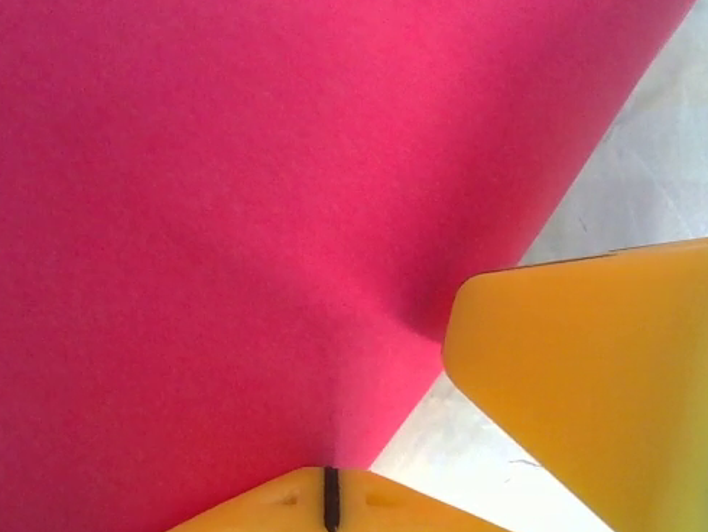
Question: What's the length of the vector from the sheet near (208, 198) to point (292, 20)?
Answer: approx. 3.0 cm

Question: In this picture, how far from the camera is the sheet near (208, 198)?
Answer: approx. 7.9 cm

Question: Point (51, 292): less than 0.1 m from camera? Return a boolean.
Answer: true

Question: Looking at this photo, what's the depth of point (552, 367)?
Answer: approx. 6.7 cm

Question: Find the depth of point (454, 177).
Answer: approx. 11.0 cm

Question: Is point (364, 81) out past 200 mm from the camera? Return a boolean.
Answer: false

